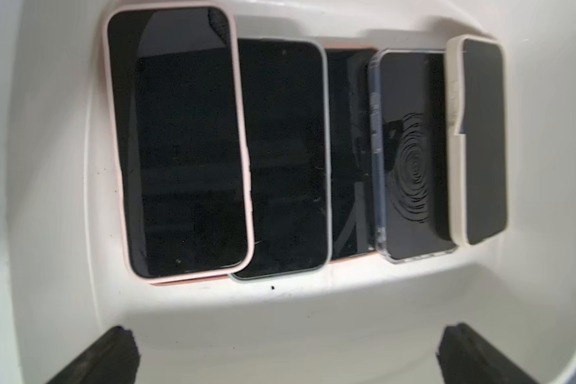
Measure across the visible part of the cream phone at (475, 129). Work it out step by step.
Actual size: about 14.8 cm
Endpoints: (474, 36), (478, 242)
Apparent size = sqrt((478 - 474)^2 + (242 - 36)^2) = 206 px
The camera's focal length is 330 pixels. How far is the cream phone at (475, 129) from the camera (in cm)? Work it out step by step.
Depth = focal length * actual size / apparent size = 330 * 14.8 / 206 = 23.7 cm
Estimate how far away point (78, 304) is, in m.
0.177
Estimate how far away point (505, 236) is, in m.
0.287
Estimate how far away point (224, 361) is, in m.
0.219
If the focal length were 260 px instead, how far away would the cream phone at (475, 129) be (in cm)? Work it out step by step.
Depth = focal length * actual size / apparent size = 260 * 14.8 / 206 = 18.7 cm
